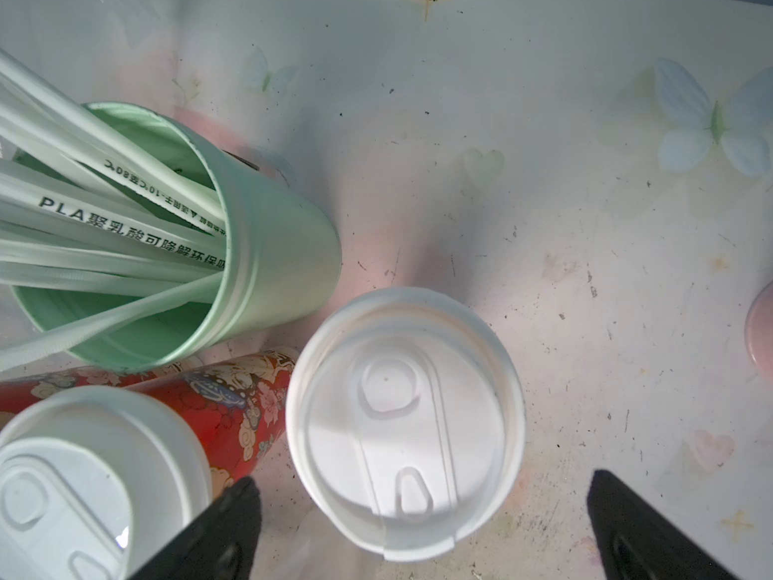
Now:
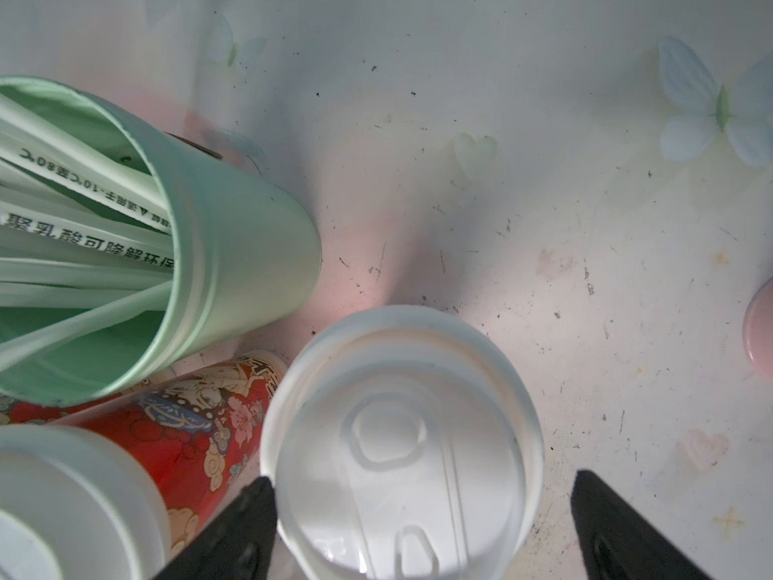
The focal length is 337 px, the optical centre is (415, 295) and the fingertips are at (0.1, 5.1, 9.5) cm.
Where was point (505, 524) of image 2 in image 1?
[489, 468]
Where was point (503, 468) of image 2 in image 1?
[487, 419]
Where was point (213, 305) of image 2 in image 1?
[252, 294]
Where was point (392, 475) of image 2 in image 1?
[392, 423]
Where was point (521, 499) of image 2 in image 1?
[504, 447]
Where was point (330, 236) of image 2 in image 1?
[349, 241]
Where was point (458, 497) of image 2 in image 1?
[448, 443]
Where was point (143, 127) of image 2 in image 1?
[205, 143]
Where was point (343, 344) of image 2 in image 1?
[354, 318]
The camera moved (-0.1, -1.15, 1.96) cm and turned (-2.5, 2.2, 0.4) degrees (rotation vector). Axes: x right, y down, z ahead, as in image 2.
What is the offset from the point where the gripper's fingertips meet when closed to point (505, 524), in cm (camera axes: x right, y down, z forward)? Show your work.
Match in image 1: (489, 468)
Lens distortion: small
With the camera's turn undone = (489, 468) rotated by (2.5, -2.2, -0.4) degrees = (475, 448)
Disparity in y = 448 - 524 = -76 px
Pixels from centre = 448 - 295 = 153 px
Depth = (focal length * move down - pixels from centre * move ahead) / disparity = (337 * (-1.15) - 153 * 1.96) / (-76) = (-387.55 - 299.88) / (-76) = -687.43 / (-76) = 9.0 cm
Right of the camera ~ 2.4 cm
Down from the camera ~ 5.7 cm
From the fingertips = (right, down, depth) - fingertips = (2.4, 5.7, 9.0) - (0.1, 5.1, 9.5) = (2.3, 0.6, -0.5) cm
Would the fingertips close on that exact spot? maybe
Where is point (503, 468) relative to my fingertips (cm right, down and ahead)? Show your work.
Match in image 1: (487, 419)
Lens distortion: small
With the camera's turn undone = (487, 419) rotated by (2.5, -2.2, -0.4) degrees = (473, 401)
Disparity in y = 401 - 468 = -67 px
Pixels from centre = 401 - 295 = 106 px
Depth = (focal length * move down - pixels from centre * move ahead) / disparity = (337 * (-1.15) - 106 * 1.96) / (-67) = (-387.55 - 207.76) / (-67) = -595.31 / (-67) = 8.9 cm
Right of the camera ~ 2.3 cm
Down from the camera ~ 4.3 cm
From the fingertips = (right, down, depth) - fingertips = (2.3, 4.3, 8.9) - (0.1, 5.1, 9.5) = (2.2, -0.8, -0.6) cm
Would the fingertips close on that exact spot? maybe
